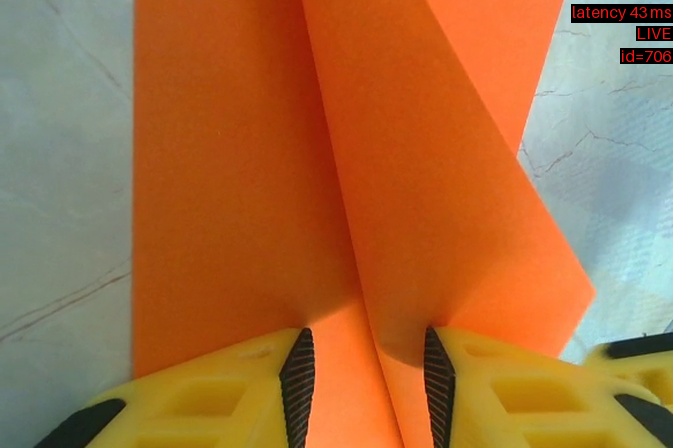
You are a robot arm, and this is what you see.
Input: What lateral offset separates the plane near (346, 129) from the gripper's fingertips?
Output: 4 mm left
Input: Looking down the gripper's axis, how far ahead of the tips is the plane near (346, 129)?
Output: ~6 mm
